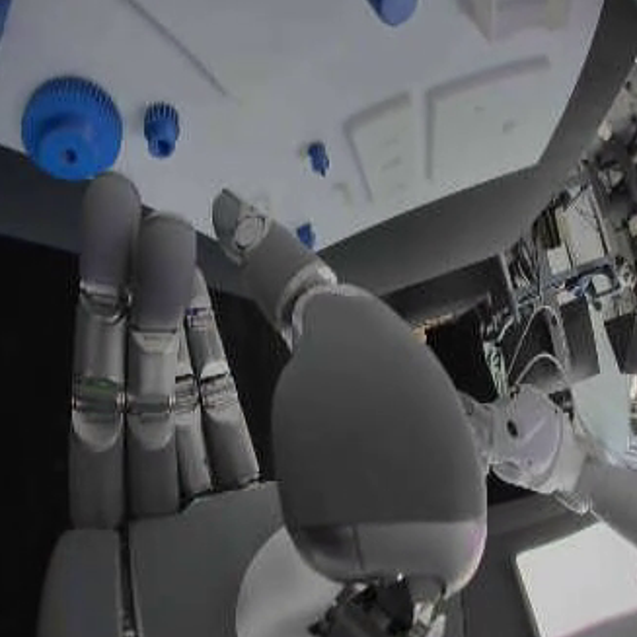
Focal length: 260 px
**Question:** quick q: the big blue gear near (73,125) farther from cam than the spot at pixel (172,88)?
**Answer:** no

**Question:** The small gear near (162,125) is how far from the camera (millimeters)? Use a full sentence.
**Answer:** From the viewpoint of this photo, the small gear near (162,125) is 108 mm away.

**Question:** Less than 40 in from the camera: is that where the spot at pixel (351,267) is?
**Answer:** yes

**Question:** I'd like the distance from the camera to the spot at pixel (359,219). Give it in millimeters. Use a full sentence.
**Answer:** From where the picture was taken, the spot at pixel (359,219) is about 304 mm away.

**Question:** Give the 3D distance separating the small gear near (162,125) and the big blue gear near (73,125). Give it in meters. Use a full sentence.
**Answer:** A string stretched from the small gear near (162,125) to the big blue gear near (73,125) would measure 0.048 m.

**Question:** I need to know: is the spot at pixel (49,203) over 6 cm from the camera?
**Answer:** yes

